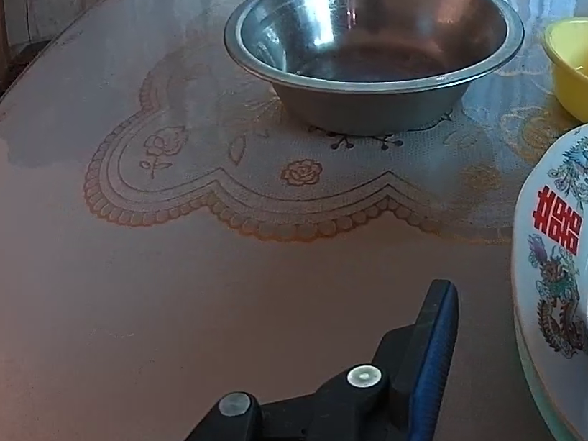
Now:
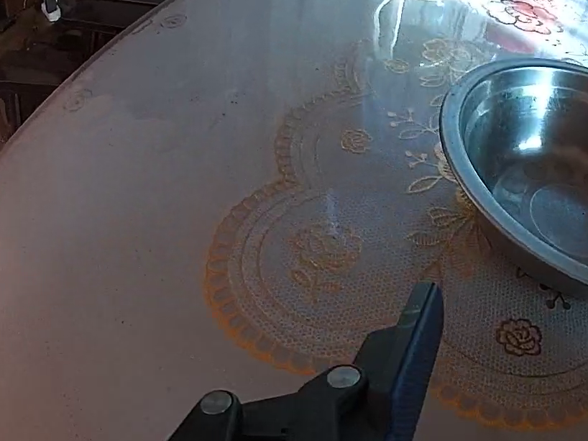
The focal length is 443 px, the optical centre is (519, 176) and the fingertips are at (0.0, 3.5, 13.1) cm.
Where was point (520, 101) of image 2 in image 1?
[304, 9]
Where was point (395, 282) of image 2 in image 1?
[211, 150]
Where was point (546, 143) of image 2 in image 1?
[338, 35]
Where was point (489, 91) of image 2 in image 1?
[272, 6]
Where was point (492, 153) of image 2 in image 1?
[293, 54]
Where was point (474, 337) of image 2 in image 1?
[262, 177]
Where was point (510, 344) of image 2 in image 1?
[292, 179]
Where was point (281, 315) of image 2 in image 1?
[130, 192]
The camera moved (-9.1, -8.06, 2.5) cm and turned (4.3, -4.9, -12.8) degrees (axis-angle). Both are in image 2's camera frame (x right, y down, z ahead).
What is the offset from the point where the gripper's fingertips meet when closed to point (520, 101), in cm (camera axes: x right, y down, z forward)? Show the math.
Match in image 1: (304, 9)
Lens distortion: too large to triangulate
Estimated depth ≈ 25.4 cm
Right of the camera = (x - centre x) × depth / focal length = (520 - 519) × 25.4 / 443 = 0.1 cm
Down from the camera = (y - centre y) × depth / focal length = (101 - 176) × 25.4 / 443 = -4.3 cm
From the fingertips = (right, down, depth) - fingertips = (0.1, -4.3, 25.4) - (0.0, 3.5, 13.1) = (0.1, -7.8, 12.3) cm
Between the fingers? no
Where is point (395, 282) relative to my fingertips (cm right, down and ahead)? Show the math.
Match in image 1: (211, 150)
Lens distortion: too large to triangulate
Estimated depth ≈ 19.0 cm
Right of the camera ≈ -5.6 cm
Down from the camera ≈ 4.7 cm
From the fingertips = (right, down, depth) - fingertips = (-5.6, 4.7, 19.0) - (0.0, 3.5, 13.1) = (-5.6, 1.2, 5.9) cm
Between the fingers? no
